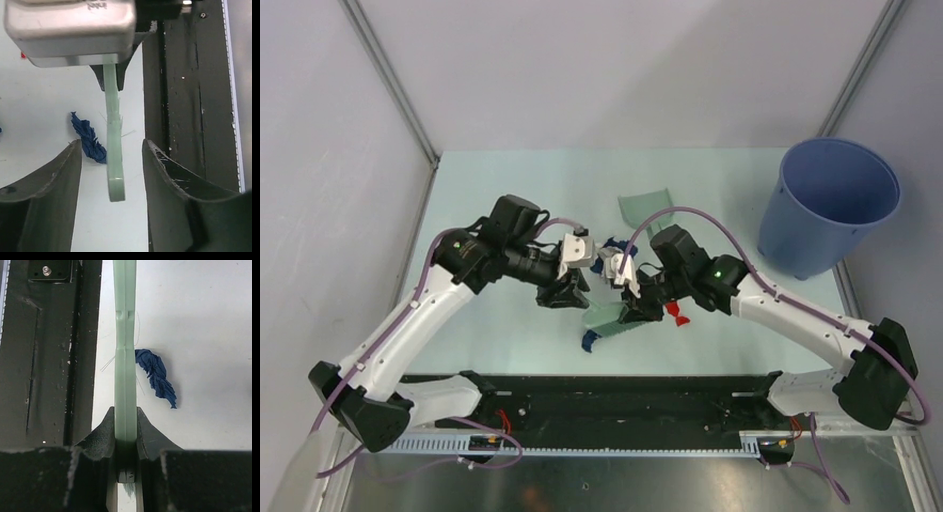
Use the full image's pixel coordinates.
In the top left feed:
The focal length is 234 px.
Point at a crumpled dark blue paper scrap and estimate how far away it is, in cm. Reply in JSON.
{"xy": [89, 139], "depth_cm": 37.9}
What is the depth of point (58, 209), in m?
0.08
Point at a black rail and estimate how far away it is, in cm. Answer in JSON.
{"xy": [184, 85], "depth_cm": 41.9}
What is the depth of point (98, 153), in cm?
38.0
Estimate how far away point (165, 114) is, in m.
0.41
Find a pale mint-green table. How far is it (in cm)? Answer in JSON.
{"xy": [30, 103], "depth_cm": 39.7}
